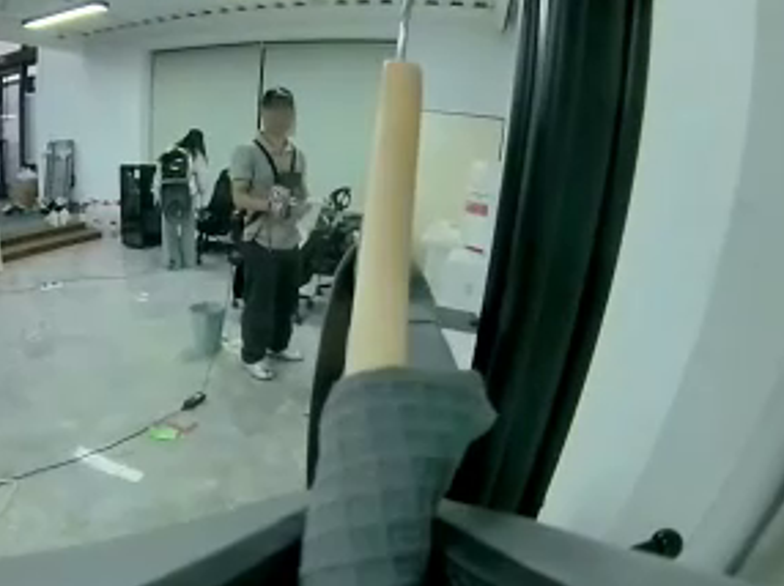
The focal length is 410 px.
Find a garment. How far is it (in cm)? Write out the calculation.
Location: (270, 269)
Endpoints: (269, 350), (272, 251)
Size in the image = sqrt((272 - 269)^2 + (350 - 251)^2) = 99 px
Real size ≈ 58.9 cm
Distance = focal length * real size / size in the image = 410 * 58.9 / 99 = 243.9 cm
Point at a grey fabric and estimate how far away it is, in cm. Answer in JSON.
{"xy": [398, 431], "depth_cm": 7.7}
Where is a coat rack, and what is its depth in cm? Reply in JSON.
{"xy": [538, 368], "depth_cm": 14.3}
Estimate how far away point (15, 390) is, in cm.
180.3
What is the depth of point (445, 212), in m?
3.651
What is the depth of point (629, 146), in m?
0.121
